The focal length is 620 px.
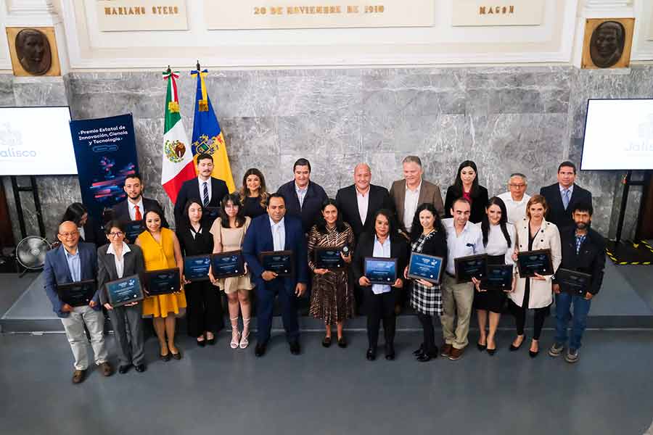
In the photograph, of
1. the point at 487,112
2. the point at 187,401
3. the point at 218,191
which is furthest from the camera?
the point at 487,112

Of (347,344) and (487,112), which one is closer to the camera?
(347,344)

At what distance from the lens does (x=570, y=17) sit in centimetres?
791

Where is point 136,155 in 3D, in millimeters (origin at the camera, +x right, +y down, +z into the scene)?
(-2529, -824, 8289)

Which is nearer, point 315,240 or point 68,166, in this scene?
point 315,240

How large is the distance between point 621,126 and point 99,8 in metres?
6.81

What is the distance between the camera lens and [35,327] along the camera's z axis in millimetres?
6934

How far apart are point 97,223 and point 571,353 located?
5.77 m

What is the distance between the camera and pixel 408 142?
27.7 feet

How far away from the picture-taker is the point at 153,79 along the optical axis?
820cm

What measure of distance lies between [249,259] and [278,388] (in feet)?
4.14

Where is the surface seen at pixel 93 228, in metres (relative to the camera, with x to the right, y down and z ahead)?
(-2.50, 0.12, 6.70)

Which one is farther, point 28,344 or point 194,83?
point 194,83

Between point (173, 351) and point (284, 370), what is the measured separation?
3.86ft

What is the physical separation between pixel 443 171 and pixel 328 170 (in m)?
1.59

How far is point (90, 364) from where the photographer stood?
6348mm

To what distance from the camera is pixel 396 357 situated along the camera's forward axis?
6348 mm

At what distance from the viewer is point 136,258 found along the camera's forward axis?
580cm

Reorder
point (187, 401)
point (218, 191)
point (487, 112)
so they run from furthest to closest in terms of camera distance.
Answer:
point (487, 112), point (218, 191), point (187, 401)

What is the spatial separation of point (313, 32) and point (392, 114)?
147 cm

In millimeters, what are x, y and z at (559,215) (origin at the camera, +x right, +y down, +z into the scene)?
(2520, -20, 6742)

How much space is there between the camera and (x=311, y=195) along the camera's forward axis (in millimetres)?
6637

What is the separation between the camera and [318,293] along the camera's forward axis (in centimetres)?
628
